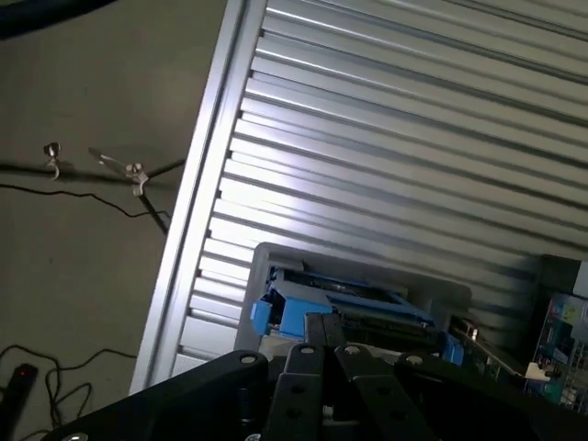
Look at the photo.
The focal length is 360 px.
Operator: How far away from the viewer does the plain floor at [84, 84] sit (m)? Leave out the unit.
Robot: 1.231
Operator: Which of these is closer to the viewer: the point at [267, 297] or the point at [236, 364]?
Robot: point at [236, 364]
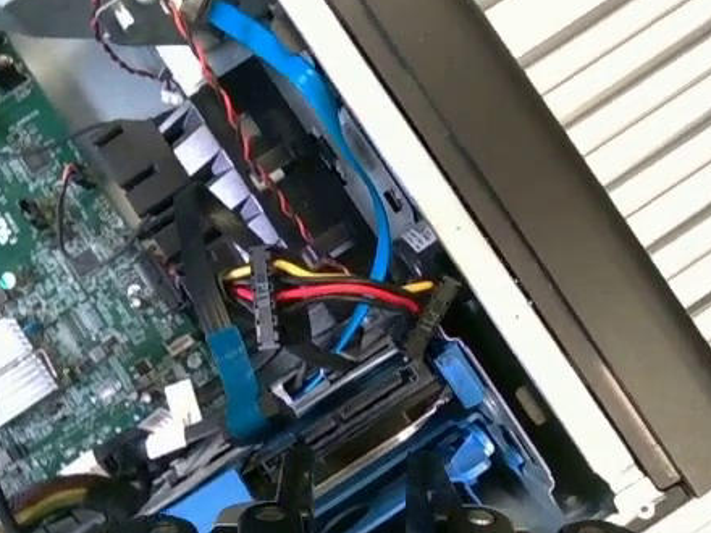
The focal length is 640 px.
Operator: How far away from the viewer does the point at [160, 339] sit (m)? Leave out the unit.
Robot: 0.318
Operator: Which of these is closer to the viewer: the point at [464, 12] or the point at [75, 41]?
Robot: point at [464, 12]
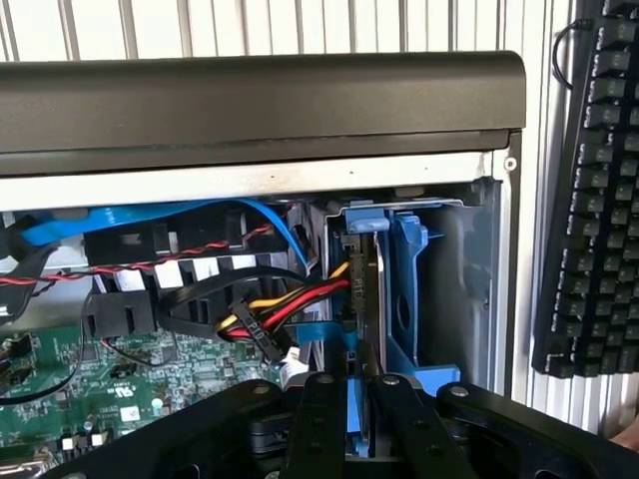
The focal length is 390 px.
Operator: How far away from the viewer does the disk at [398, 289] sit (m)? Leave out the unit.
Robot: 0.213
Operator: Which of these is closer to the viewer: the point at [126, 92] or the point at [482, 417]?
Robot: point at [482, 417]
